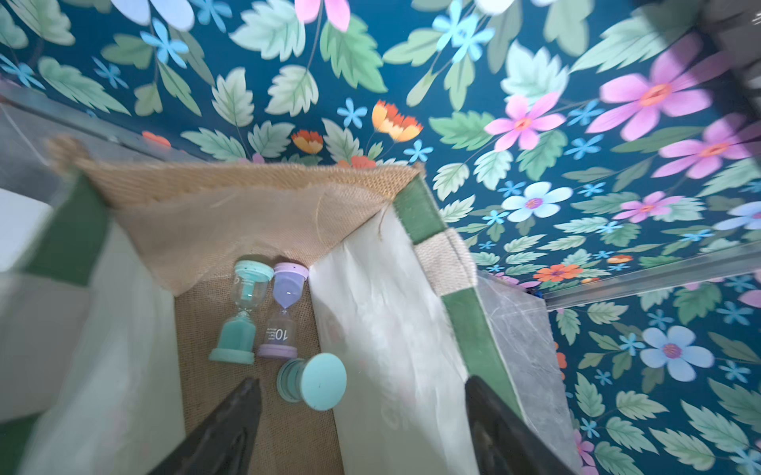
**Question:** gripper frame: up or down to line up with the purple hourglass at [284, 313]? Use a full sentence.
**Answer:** For pointing at the purple hourglass at [284, 313], the required vertical shift in gripper coordinates is down.

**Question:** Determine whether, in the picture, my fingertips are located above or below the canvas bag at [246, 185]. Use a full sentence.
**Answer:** In the picture, the fingertips are below the canvas bag at [246, 185].

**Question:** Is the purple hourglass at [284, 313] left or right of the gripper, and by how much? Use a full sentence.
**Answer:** I need to move sideways to line up with the purple hourglass at [284, 313], and the move is 9.8 centimetres left.

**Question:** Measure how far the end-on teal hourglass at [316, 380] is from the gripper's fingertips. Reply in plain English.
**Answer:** Straight-line range from the fingertips to the end-on teal hourglass at [316, 380]: 16.1 centimetres.

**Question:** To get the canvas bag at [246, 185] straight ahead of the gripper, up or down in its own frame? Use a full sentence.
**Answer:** In gripper coordinates, the vertical direction toward the canvas bag at [246, 185] is up.

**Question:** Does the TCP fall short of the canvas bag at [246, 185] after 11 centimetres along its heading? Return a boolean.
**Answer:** false

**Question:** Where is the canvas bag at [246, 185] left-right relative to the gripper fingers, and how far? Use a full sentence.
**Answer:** The side offset from the fingertips to the canvas bag at [246, 185] works out to 6.4 centimetres left.

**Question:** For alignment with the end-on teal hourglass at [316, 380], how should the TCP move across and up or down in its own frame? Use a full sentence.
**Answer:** The in-plane displacement from the gripper axis to the end-on teal hourglass at [316, 380] amounts to 4.6 centimetres left and 12.2 centimetres down.

